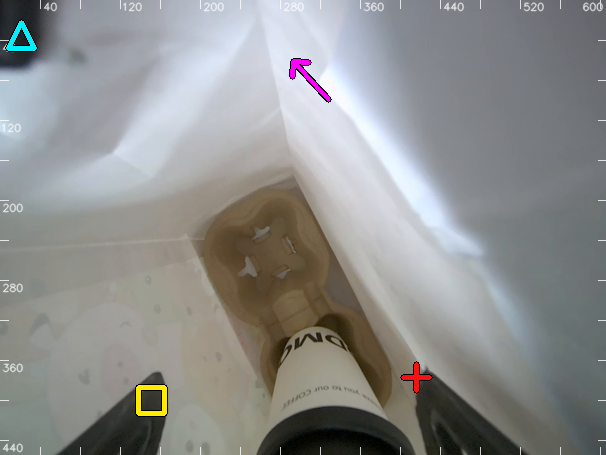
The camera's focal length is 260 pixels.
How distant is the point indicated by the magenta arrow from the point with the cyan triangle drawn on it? 0.059 m
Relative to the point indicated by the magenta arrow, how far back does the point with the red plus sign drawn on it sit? 0.114 m
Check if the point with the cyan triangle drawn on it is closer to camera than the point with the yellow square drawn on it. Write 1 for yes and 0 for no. 1
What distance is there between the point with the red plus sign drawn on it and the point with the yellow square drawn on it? 0.183 m
